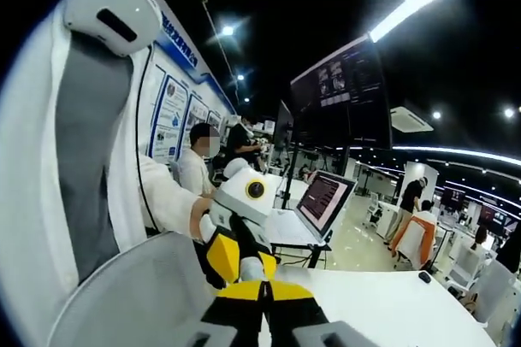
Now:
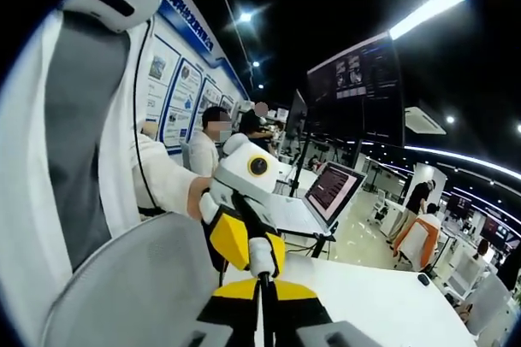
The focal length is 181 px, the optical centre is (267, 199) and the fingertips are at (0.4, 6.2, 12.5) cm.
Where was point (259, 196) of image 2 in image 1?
[256, 217]
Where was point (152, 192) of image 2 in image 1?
[153, 212]
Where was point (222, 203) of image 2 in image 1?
[219, 224]
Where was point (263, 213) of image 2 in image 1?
[258, 233]
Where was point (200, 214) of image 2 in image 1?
[200, 233]
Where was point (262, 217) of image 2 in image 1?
[257, 237]
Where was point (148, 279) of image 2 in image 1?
[150, 295]
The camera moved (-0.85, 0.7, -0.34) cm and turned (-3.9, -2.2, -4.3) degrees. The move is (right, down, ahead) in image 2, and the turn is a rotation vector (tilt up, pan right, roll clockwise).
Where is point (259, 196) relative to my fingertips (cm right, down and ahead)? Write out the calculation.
Match in image 1: (256, 217)
Lens distortion: small
With the camera's turn undone = (256, 217) rotated by (3.9, 2.2, 4.3) degrees = (262, 204)
Disparity in y = 204 − 196 = 8 px, too small to triangulate
Depth by eye ≈ 23.8 cm
Right of the camera = (x − centre x) × depth / focal length = (259 − 267) × 23.8 / 181 = -1.1 cm
Down from the camera = (y − centre y) × depth / focal length = (196 − 199) × 23.8 / 181 = -0.4 cm
Offset = (right, down, depth) − fingertips = (-1.1, -0.4, 23.8) − (0.4, 6.2, 12.5) = (-1.5, -6.6, 11.3) cm
If I closed now, would that point be between the fingertips? no
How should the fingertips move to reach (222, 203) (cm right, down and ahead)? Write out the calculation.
Match in image 1: (219, 224)
Lens distortion: small
With the camera's turn undone = (219, 224) rotated by (3.9, 2.2, 4.3) degrees = (225, 208)
Disparity in y = 208 − 203 = 5 px, too small to triangulate
Depth by eye ≈ 16.8 cm
Right of the camera = (x − centre x) × depth / focal length = (222 − 267) × 16.8 / 181 = -4.2 cm
Down from the camera = (y − centre y) × depth / focal length = (203 − 199) × 16.8 / 181 = 0.4 cm
Offset = (right, down, depth) − fingertips = (-4.2, 0.4, 16.8) − (0.4, 6.2, 12.5) = (-4.6, -5.8, 4.3) cm
If I closed now, would that point be between the fingertips? no
